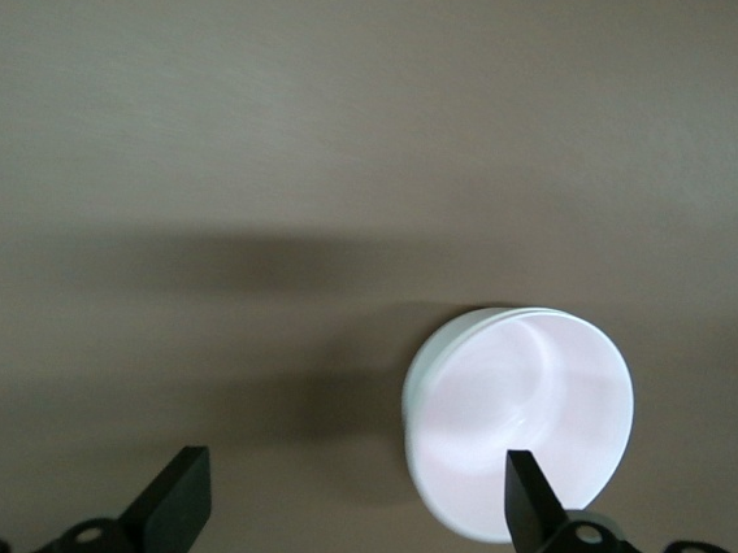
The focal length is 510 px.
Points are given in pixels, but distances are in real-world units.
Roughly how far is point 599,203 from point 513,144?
65 mm

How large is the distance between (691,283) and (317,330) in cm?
23.9

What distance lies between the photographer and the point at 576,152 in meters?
0.272

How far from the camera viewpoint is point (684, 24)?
0.271 metres

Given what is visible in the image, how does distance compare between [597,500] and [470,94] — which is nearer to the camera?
[470,94]

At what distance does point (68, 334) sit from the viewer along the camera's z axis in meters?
0.232

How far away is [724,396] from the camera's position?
0.338 m

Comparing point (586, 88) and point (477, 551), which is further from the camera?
point (477, 551)

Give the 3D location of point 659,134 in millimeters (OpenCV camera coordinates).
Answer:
(169, -83, 282)

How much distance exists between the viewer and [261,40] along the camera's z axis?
224mm

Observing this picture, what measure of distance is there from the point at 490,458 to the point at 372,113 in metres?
0.207

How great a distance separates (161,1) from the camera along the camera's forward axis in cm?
21.3

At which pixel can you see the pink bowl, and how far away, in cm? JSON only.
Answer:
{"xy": [517, 419], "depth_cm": 29.7}

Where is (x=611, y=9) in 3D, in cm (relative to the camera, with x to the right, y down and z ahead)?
(13.0, -14.3, 26.0)

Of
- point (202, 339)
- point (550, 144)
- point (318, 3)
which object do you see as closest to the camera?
point (318, 3)

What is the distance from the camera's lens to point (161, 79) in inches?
8.61

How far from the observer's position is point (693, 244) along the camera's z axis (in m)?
0.305

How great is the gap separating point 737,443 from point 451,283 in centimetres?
26.3
